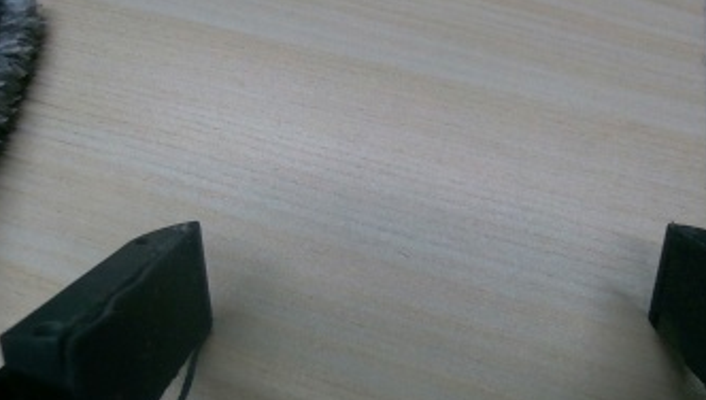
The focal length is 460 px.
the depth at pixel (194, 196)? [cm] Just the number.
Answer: 11.6
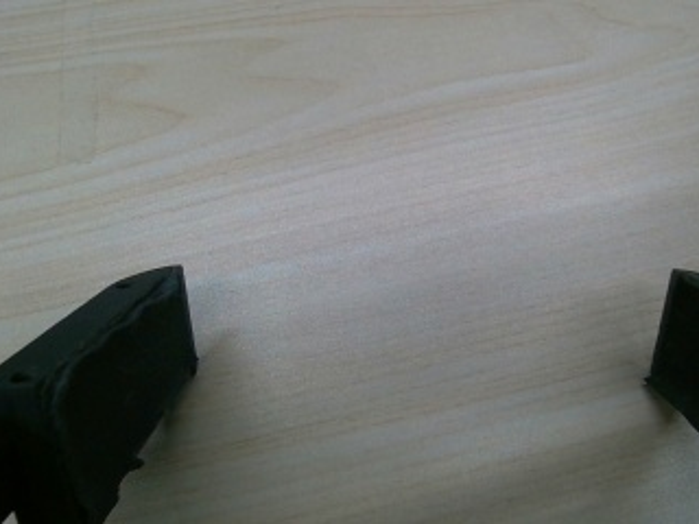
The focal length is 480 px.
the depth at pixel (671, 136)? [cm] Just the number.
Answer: 12.8
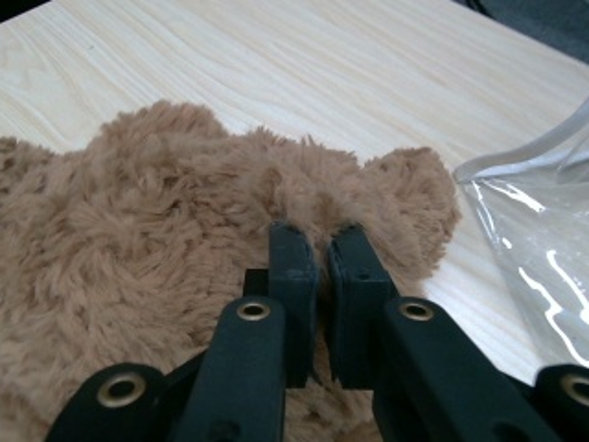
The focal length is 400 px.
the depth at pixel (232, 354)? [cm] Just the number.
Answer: 6.2
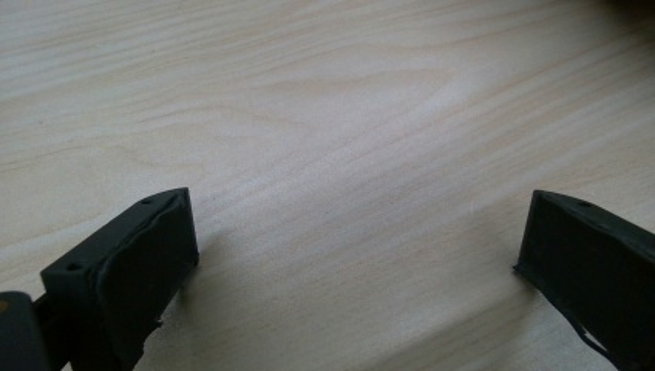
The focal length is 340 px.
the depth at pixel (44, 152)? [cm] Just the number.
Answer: 11.4
